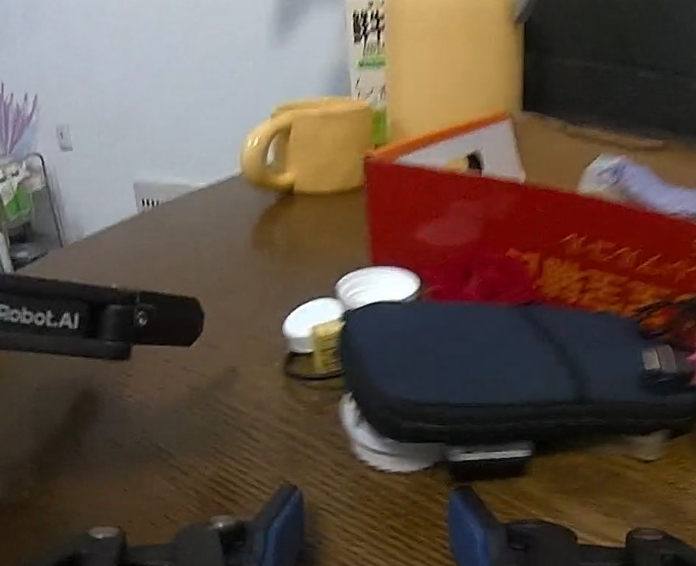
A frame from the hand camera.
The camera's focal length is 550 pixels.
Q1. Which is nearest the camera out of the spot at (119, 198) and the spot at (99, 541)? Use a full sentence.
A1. Between the spot at (99, 541) and the spot at (119, 198), the nearer to the camera turns out to be the spot at (99, 541).

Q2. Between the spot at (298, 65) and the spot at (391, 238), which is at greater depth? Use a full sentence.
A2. Looking at the spot at (298, 65) and the spot at (391, 238), the one further back is the spot at (298, 65).

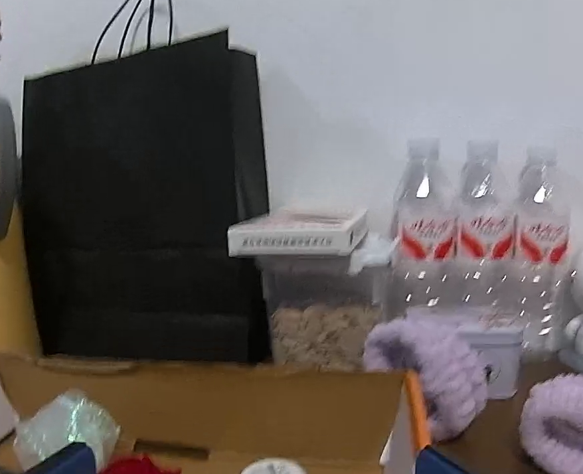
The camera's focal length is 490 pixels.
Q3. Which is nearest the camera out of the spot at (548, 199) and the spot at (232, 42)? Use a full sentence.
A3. Between the spot at (232, 42) and the spot at (548, 199), the nearer to the camera turns out to be the spot at (548, 199).

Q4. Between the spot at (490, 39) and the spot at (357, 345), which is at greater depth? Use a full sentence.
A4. Looking at the spot at (490, 39) and the spot at (357, 345), the one further back is the spot at (490, 39).

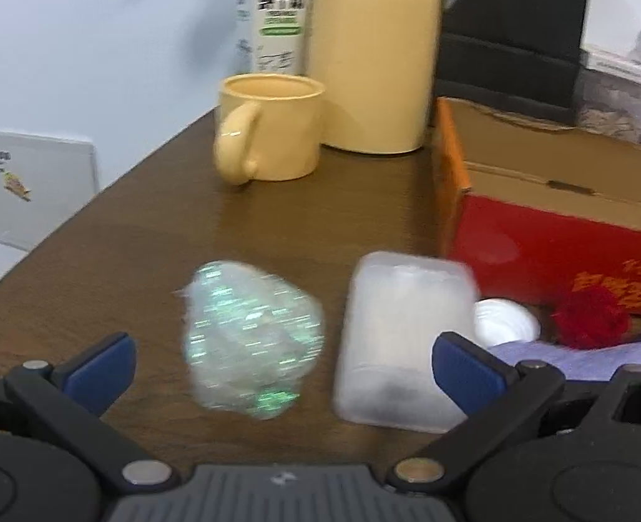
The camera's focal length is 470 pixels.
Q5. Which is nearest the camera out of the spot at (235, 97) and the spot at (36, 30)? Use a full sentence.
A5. Between the spot at (36, 30) and the spot at (235, 97), the nearer to the camera turns out to be the spot at (235, 97).

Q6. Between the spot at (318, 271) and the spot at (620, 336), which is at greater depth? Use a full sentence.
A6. Looking at the spot at (318, 271) and the spot at (620, 336), the one further back is the spot at (318, 271).

